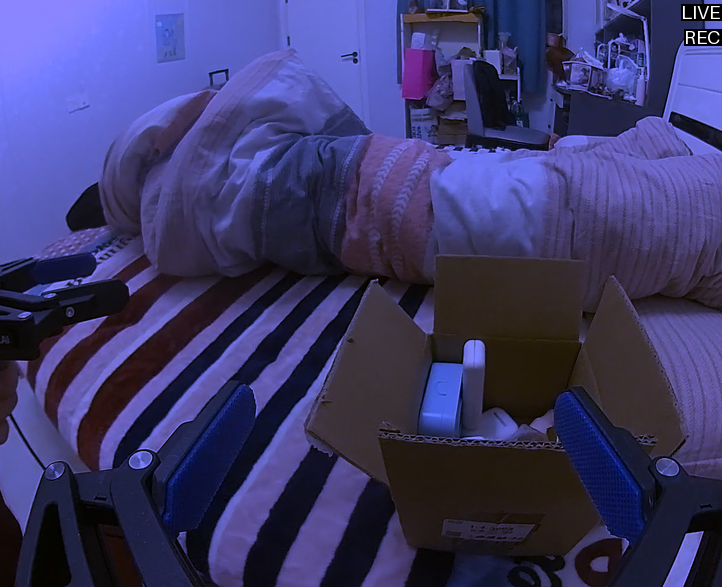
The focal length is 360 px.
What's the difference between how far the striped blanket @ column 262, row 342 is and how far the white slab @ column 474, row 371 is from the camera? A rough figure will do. around 20 cm
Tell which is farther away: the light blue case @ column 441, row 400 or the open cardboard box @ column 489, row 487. the light blue case
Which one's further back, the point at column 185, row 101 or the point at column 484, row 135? the point at column 484, row 135
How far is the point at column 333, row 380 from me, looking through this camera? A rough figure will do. around 20 cm
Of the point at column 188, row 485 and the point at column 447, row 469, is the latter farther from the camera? yep
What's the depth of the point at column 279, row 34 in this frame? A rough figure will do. around 295 cm
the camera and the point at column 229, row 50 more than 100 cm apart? yep
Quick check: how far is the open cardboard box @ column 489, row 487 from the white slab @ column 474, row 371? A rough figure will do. around 12 cm
